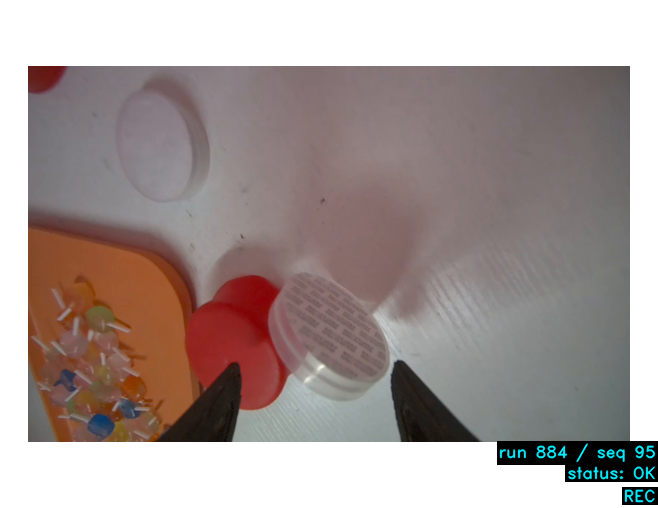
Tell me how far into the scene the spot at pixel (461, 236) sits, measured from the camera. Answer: 9.9 centimeters
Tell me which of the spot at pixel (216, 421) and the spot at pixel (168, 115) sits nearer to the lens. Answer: the spot at pixel (216, 421)
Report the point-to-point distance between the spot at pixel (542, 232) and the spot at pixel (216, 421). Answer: 14.6 centimeters
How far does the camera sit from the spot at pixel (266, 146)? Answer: 11.5 centimeters
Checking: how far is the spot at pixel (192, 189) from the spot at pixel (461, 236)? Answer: 14.9 centimeters
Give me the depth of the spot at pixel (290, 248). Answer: 12.5 centimeters
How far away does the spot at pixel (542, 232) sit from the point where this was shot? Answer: 9.0 centimeters
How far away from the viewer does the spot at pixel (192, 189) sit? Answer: 12.7 centimeters
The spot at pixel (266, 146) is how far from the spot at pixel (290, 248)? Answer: 5.4 centimeters
